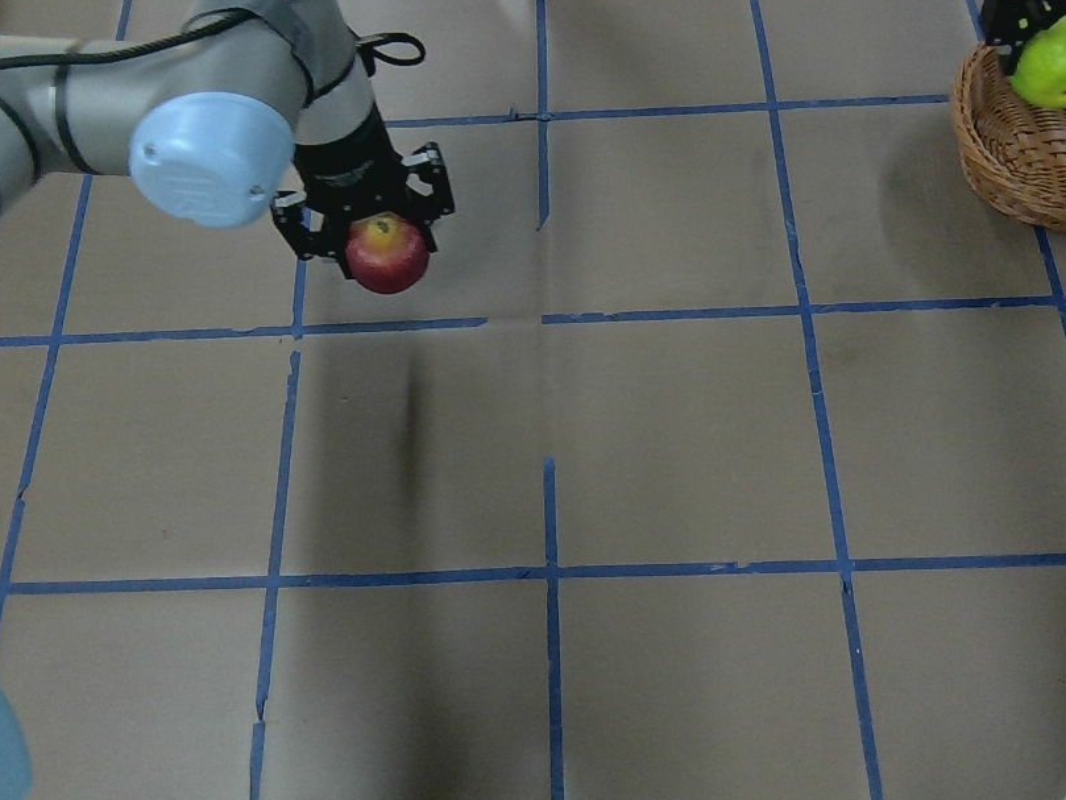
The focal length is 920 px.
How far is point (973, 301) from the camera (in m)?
0.868
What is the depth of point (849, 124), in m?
0.953
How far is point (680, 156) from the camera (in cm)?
95.0
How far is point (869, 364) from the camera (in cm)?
84.9
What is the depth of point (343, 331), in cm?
89.5
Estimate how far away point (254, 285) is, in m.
0.913
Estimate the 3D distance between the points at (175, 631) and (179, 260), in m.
0.367
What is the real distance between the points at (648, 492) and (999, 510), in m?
0.299
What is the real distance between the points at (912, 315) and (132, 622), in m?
0.752
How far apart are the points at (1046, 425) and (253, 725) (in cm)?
72.7
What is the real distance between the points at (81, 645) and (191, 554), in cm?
11.3
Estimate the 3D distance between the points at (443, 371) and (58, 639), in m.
0.401
